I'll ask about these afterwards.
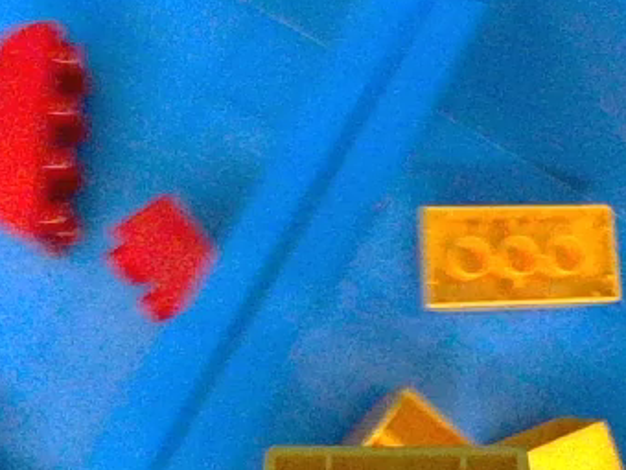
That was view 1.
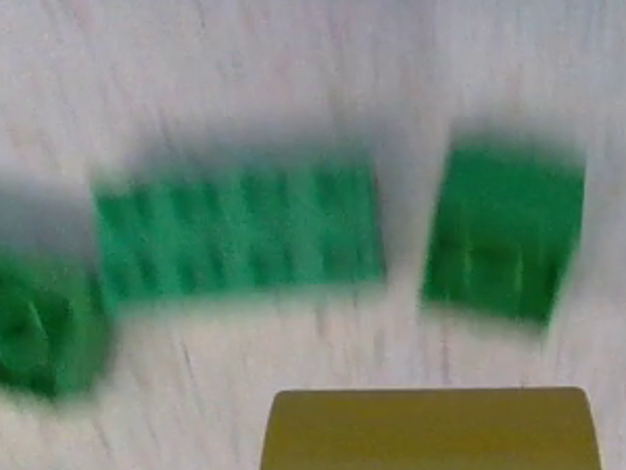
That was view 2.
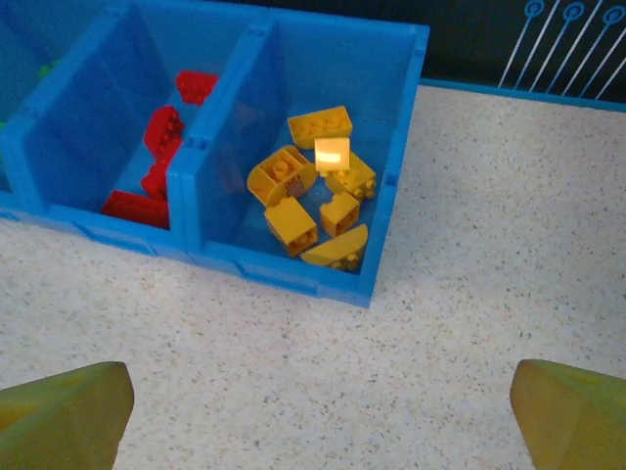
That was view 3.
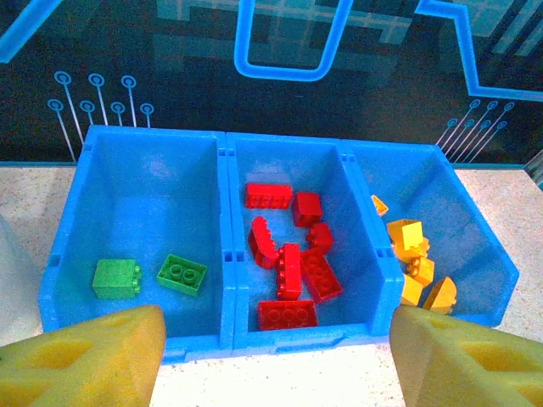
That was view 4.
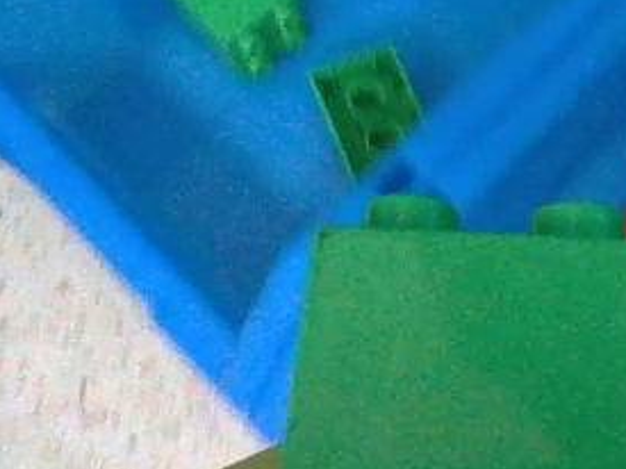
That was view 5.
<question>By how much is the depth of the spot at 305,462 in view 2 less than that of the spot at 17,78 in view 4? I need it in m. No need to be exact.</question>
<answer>0.31</answer>
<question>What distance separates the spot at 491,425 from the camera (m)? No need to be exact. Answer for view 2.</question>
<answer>0.08</answer>
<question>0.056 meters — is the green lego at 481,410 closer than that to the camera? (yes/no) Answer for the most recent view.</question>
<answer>No.</answer>
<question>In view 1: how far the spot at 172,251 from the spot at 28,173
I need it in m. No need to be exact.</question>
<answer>0.04</answer>
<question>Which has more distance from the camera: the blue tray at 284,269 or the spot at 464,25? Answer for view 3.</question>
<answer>spot at 464,25</answer>
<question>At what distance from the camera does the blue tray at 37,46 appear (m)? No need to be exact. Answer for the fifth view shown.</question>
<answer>0.31</answer>
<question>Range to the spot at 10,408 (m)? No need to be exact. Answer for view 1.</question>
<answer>0.22</answer>
